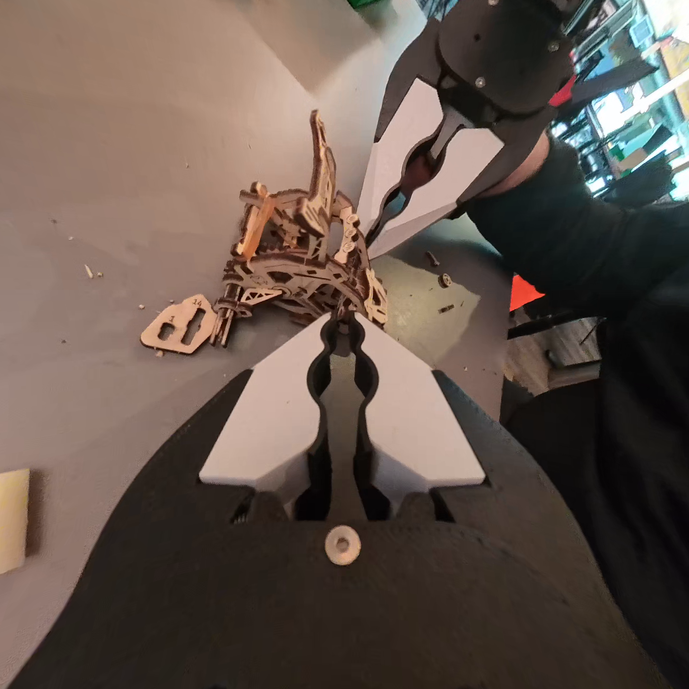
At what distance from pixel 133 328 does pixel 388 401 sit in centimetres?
10.6

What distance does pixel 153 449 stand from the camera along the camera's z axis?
0.110 m

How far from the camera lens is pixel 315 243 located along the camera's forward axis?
4.66 inches

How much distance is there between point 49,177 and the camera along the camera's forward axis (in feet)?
0.376

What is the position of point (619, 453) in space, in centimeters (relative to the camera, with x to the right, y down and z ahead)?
(20.3, 8.0, 21.3)

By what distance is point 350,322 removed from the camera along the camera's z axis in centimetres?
12.5

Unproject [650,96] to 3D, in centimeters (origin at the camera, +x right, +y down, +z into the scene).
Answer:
(417.4, -337.7, 394.0)

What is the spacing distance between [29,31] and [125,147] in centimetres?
5.6

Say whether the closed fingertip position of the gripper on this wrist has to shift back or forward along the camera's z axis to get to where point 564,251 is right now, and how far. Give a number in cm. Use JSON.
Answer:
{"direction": "forward", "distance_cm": 15.8}

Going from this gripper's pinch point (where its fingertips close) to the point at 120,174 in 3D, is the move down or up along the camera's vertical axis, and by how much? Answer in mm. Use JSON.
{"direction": "up", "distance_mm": 61}

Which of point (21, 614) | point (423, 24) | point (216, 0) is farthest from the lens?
point (423, 24)

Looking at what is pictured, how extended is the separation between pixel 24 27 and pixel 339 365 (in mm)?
207

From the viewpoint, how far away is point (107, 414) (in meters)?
0.105

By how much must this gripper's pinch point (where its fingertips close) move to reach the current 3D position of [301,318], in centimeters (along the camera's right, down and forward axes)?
(-2.4, 0.1, 0.9)

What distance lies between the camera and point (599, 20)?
7.000 feet

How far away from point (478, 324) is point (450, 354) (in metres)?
0.074

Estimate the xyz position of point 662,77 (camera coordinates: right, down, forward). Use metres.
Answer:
(4.312, -3.617, 3.919)

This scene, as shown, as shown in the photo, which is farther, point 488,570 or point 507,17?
point 507,17

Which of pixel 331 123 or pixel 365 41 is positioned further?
pixel 365 41

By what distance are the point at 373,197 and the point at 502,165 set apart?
0.246 feet

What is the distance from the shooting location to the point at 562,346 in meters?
2.586

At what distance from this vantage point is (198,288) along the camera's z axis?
0.452 ft

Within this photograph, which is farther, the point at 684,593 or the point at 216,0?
the point at 216,0

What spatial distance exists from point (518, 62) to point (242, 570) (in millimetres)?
245

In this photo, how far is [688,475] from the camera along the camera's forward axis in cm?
18.6

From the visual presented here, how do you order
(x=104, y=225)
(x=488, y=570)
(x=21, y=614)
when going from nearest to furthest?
(x=488, y=570)
(x=21, y=614)
(x=104, y=225)

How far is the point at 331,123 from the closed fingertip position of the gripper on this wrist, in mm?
193
